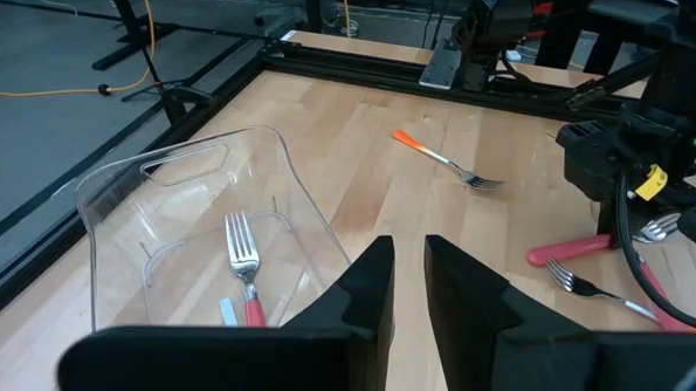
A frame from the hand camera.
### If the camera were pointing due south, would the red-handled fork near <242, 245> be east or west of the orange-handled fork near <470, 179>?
East.

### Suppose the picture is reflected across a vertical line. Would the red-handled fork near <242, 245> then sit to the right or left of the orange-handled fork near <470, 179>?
Right.

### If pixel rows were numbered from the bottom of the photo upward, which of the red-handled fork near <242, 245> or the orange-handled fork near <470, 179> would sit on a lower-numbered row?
The red-handled fork.

